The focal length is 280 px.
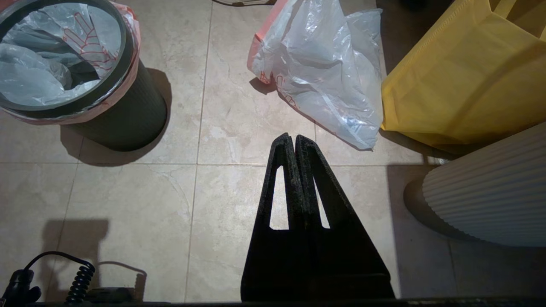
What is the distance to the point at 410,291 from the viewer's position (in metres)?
0.603

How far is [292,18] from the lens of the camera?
0.543 metres

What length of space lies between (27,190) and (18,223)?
0.079 m

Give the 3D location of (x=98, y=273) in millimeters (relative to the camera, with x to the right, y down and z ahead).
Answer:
(-397, 274, 614)

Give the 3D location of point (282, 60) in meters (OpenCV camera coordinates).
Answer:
(0.019, -0.205, 0.615)

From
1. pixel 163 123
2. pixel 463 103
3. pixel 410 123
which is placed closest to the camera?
pixel 463 103

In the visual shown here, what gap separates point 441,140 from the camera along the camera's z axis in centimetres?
63.4

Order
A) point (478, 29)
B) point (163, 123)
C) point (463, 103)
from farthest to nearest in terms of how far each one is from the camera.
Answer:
1. point (163, 123)
2. point (463, 103)
3. point (478, 29)

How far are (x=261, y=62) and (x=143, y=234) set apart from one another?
48.7 cm

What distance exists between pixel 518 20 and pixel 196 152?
738 millimetres

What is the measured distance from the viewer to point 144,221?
64.9cm

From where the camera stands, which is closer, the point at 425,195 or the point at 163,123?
the point at 425,195

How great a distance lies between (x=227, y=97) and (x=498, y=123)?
60.5 cm

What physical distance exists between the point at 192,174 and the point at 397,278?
1.771 feet

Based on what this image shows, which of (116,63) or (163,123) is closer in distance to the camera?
(116,63)

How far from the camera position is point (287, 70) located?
2.063 ft

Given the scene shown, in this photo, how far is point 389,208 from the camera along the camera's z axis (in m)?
0.664

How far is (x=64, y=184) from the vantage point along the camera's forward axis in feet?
2.218

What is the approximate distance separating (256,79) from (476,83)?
1.655ft

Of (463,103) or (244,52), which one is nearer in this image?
(463,103)

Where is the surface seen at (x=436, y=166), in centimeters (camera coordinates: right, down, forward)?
(41.7, 3.5, 70.0)

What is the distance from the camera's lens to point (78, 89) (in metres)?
0.464

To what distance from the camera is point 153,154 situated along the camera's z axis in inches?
27.57
